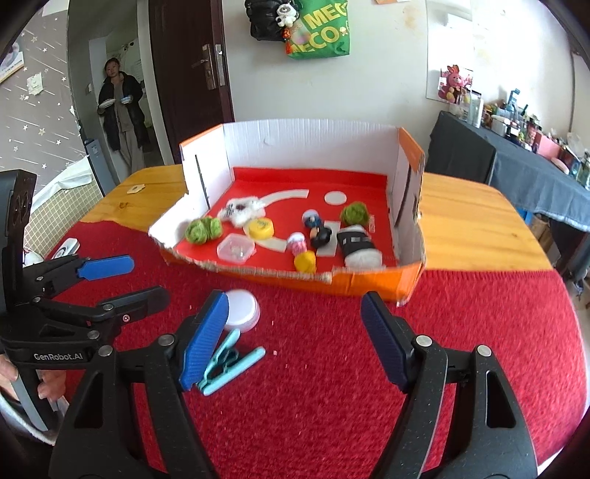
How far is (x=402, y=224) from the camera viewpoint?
24.7cm

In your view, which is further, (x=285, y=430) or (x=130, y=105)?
(x=130, y=105)

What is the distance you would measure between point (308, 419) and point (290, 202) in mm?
271

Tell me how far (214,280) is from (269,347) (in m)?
0.096

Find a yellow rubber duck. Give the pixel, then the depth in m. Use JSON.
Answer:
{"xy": [305, 261], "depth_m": 0.208}

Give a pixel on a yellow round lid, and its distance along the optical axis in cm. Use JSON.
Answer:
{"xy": [261, 228], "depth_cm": 26.2}

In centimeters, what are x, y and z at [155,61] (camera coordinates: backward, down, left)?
(-105.3, -124.9, 98.9)

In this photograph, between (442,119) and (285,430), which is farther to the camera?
(442,119)

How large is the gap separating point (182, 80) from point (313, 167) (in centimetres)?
127.1

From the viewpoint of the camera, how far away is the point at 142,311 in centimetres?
11.4

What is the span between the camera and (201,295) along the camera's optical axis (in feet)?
0.693

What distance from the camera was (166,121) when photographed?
54.90 inches

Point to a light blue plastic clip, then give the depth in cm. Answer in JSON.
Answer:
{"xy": [229, 363], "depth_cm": 14.8}

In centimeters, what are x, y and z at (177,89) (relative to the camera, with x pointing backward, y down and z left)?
(-109.7, -92.5, 73.7)

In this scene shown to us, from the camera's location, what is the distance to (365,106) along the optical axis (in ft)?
3.647

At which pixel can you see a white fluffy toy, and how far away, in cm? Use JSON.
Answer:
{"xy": [242, 210], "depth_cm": 29.2}

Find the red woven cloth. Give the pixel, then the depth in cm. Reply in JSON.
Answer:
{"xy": [332, 369], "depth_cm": 15.1}

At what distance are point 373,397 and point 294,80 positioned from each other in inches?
55.83

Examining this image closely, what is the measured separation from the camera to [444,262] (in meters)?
0.224

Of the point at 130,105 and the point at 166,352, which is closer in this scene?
the point at 166,352

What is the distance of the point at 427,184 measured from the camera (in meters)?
0.367

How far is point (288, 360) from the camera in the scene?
0.523 ft

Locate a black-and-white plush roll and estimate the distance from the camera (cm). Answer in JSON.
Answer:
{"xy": [358, 247], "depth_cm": 20.8}
